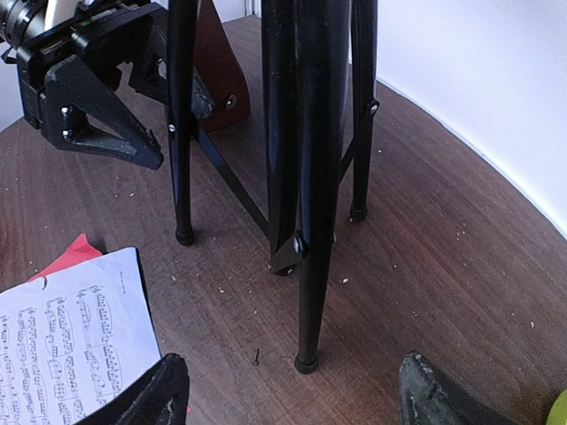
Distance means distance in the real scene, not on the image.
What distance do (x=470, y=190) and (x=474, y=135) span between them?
0.391ft

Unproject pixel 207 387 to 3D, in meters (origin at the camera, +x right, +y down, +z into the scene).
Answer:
(-0.066, 0.145, 0.212)

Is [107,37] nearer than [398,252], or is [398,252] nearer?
[107,37]

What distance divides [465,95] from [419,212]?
21.6 centimetres

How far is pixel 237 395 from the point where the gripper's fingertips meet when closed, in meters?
0.158

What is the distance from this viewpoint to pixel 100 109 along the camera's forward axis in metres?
0.123

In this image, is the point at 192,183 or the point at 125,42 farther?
the point at 192,183

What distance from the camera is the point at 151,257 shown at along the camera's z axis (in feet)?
0.904

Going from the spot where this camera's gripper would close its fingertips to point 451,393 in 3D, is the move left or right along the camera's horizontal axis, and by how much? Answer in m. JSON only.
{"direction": "right", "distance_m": 0.040}

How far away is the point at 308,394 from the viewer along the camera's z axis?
0.212m

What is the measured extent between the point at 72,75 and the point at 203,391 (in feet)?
0.787

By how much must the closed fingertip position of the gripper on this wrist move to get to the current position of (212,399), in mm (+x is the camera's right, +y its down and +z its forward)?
(-63, 100, 114)

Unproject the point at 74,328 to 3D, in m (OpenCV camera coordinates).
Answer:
(-0.207, 0.114, 0.226)

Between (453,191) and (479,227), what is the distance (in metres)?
0.056

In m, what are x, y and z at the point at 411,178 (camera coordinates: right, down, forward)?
(0.149, -0.039, 0.340)

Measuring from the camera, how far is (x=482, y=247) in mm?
290

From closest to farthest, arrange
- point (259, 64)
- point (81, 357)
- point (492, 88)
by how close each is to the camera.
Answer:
1. point (81, 357)
2. point (492, 88)
3. point (259, 64)

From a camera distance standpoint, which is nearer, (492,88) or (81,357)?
(81,357)

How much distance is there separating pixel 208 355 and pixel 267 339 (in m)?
0.053

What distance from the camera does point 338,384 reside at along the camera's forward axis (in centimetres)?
21.7

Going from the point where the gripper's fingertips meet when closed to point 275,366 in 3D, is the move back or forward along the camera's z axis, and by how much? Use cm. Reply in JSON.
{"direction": "forward", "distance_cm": 13.3}

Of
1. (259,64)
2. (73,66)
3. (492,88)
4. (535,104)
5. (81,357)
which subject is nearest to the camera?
(73,66)

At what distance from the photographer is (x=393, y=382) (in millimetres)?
216

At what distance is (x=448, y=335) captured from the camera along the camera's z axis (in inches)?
9.37

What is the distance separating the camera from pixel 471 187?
33.6cm

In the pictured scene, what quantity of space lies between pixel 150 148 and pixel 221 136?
23.2 centimetres

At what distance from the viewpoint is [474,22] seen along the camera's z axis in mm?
295
